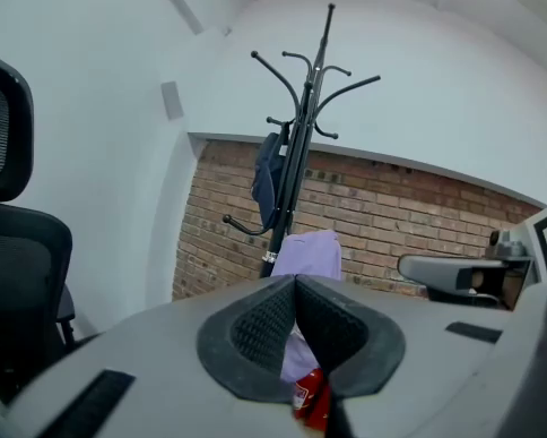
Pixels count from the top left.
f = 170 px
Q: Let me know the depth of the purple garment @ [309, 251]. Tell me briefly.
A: Around 0.328 metres.
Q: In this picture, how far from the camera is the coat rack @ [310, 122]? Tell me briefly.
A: Depth: 0.398 metres.
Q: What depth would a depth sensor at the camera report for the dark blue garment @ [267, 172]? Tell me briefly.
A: Close to 0.392 metres.
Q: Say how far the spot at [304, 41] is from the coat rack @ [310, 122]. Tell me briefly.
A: Close to 0.876 metres.
